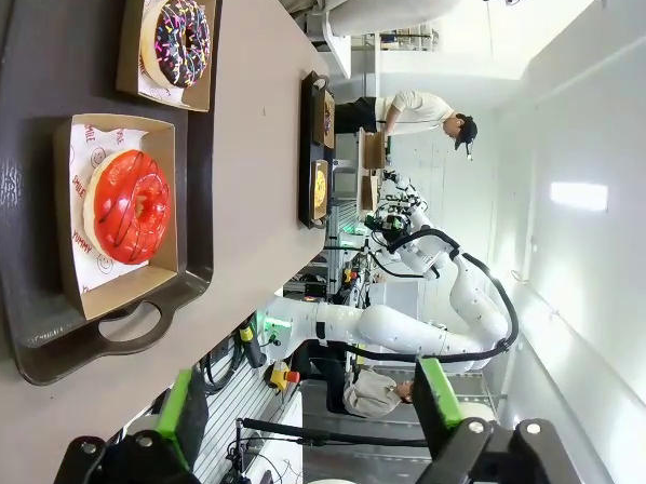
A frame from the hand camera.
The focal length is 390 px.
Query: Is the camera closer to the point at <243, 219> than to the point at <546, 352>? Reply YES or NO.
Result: YES
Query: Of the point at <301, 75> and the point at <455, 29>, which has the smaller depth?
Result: the point at <301, 75>
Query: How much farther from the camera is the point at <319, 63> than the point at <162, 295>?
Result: 71.6 cm
